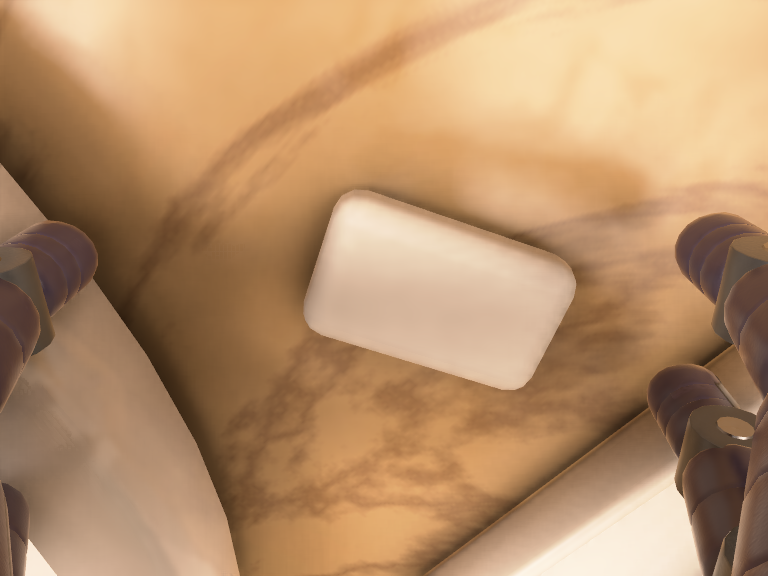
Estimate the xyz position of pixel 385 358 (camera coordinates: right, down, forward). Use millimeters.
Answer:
(1, 24, 193)

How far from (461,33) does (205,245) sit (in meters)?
0.098

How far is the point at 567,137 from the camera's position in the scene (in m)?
0.164

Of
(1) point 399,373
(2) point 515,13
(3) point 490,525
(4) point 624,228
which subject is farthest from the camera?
(3) point 490,525

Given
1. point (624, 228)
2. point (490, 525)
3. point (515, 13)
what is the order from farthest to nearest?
point (490, 525)
point (624, 228)
point (515, 13)

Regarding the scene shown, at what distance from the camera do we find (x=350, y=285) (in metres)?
0.158

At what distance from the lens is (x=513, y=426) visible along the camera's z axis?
0.205 m

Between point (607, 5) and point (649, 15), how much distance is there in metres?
0.012

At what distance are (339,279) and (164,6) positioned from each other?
0.283ft

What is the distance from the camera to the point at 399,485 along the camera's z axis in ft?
0.706

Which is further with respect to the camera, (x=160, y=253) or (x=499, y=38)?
(x=160, y=253)

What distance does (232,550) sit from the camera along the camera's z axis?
203mm

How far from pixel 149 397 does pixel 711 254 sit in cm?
15.5

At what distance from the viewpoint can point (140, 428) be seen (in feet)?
0.522

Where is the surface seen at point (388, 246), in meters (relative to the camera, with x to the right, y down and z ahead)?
(0.001, -0.011, 0.154)

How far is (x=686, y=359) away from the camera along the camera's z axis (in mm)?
194

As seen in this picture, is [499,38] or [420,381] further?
[420,381]

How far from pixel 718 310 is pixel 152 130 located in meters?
0.154

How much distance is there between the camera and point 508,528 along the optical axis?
21.0 cm

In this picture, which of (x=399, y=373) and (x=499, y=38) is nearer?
(x=499, y=38)

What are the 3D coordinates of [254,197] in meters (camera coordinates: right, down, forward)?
(-0.039, -0.027, 0.171)

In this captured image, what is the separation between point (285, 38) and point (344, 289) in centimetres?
7.0

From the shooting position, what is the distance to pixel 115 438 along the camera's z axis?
0.484ft
